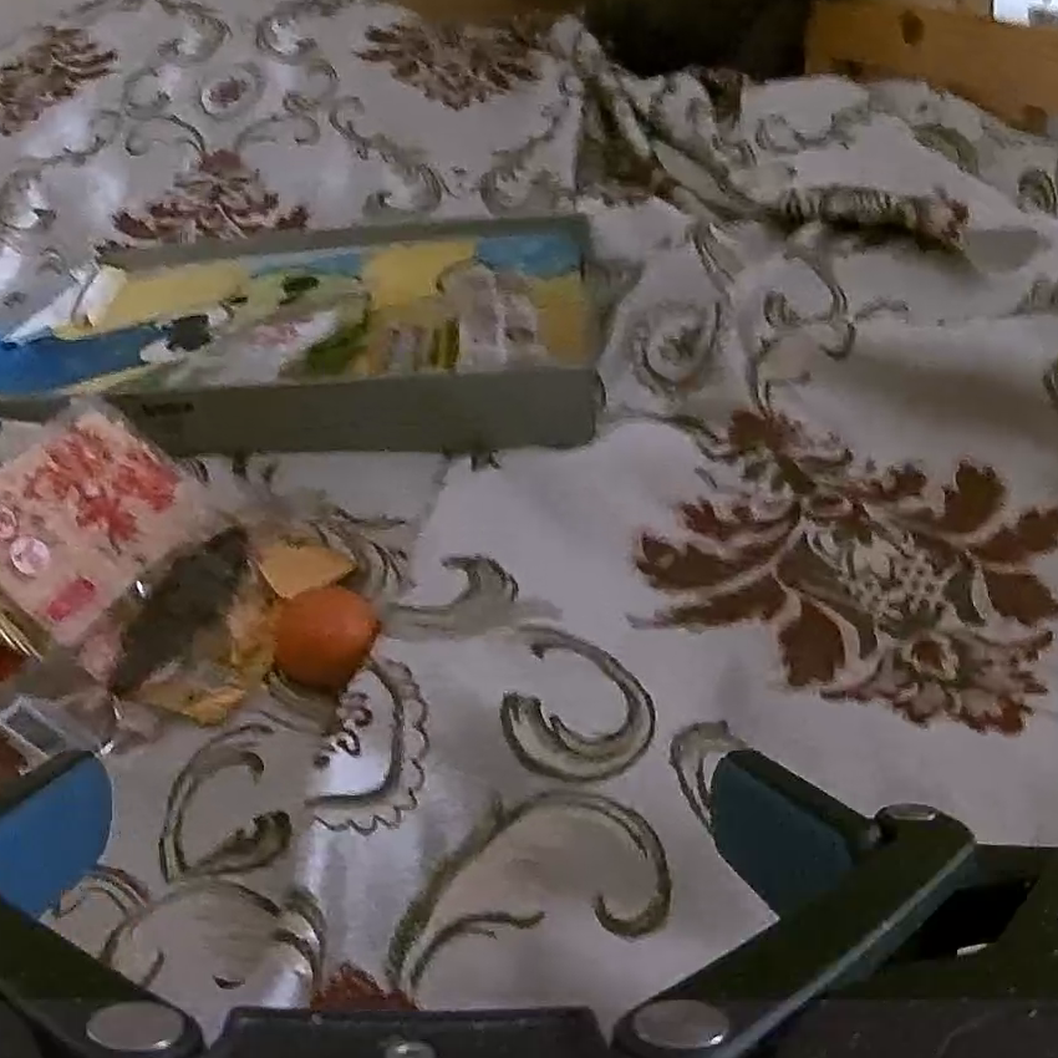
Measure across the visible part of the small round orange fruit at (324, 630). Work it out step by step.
True size ≈ 3.4 cm
Endpoints: (297, 684), (345, 589)
Size in the image = √((345 − 297)² + (684 − 589)²) = 106 px
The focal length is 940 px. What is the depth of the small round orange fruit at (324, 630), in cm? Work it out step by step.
Distance = focal length × true size / size in the image = 940 × 3.4 / 106 = 30.2 cm
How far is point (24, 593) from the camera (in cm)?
30.2
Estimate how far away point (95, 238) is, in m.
0.652
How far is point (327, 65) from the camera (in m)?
0.757
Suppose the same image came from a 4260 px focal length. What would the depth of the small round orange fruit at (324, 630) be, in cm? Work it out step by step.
Distance = focal length × true size / size in the image = 4260 × 3.4 / 106 = 136.6 cm
